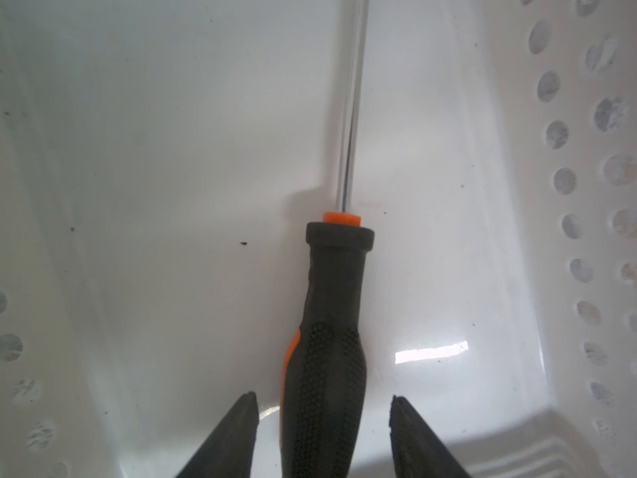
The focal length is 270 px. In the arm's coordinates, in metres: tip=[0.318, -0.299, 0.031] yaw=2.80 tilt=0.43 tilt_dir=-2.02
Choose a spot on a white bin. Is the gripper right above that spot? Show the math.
White bin: at (599, 207)
Where the gripper would land: (326, 399)
Offset right in the image ≈ 0.084 m
Offset up in the image ≈ 0.062 m
Image right, in the arm's axes = (cos(yaw), sin(yaw)) = (cos(2.80), sin(2.80)) = (-0.942, 0.335)
Image up, in the arm's axes = (-sin(yaw), cos(yaw)) = (-0.335, -0.942)
Move = offset right × image right + offset up × image up = 0.084 × (-0.942, 0.335) + 0.062 × (-0.335, -0.942) = (-0.100, -0.030) m
New position = tip + move = (0.318, -0.299) + (-0.100, -0.030) = (0.218, -0.329) m
Length of the move = √((-0.100)² + (-0.030)²) = 0.104 m
Lined up (within 0.02 m)? 0.104 ≥ 0.02, so no
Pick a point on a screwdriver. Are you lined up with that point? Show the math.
Screwdriver: at (334, 310)
Where the gripper would land: (326, 399)
Offset right in the image ≈ 0.002 m
Offset up in the image ≈ 0.029 m
Image right, in the arm's axes = (cos(yaw), sin(yaw)) = (cos(2.80), sin(2.80)) = (-0.942, 0.335)
Image up, in the arm's axes = (-sin(yaw), cos(yaw)) = (-0.335, -0.942)
Move = offset right × image right + offset up × image up = 0.002 × (-0.942, 0.335) + 0.029 × (-0.335, -0.942) = (-0.012, -0.027) m
New position = tip + move = (0.318, -0.299) + (-0.012, -0.027) = (0.306, -0.326) m
Length of the move = √((-0.012)² + (-0.027)²) = 0.030 m
Lined up (within 0.02 m)? 0.030 ≥ 0.02, so no
